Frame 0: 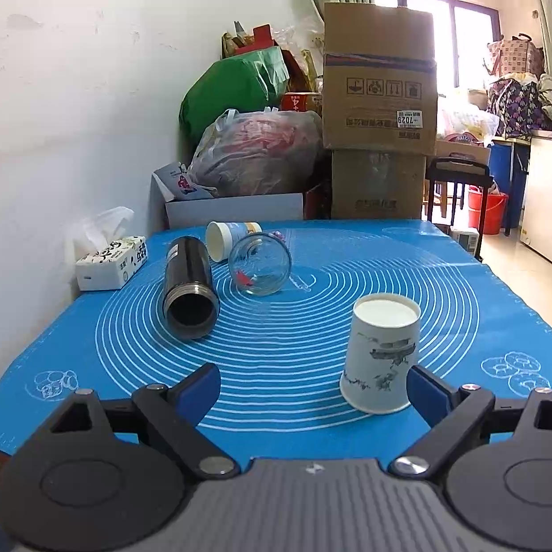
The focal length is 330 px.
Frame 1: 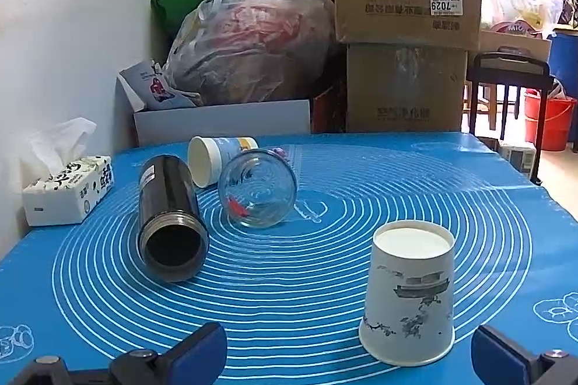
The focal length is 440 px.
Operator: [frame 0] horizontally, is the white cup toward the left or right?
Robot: Right.
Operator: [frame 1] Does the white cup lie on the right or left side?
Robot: Right.
